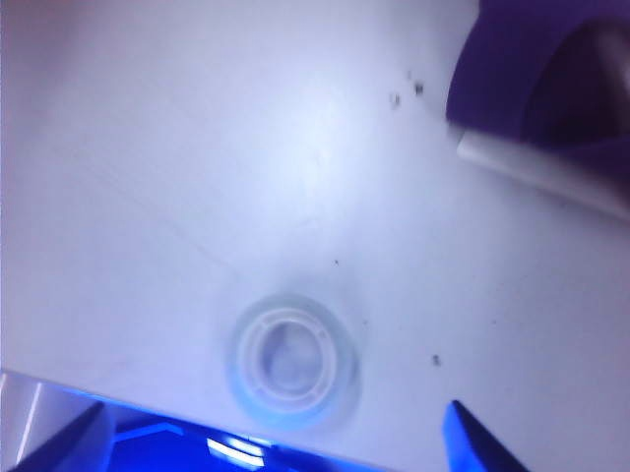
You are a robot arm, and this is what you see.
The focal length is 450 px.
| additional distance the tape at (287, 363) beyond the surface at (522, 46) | 3.7 cm |
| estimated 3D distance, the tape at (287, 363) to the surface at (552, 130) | 12.9 cm |
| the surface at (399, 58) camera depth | 20.1 cm |
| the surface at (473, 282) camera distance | 17.3 cm |
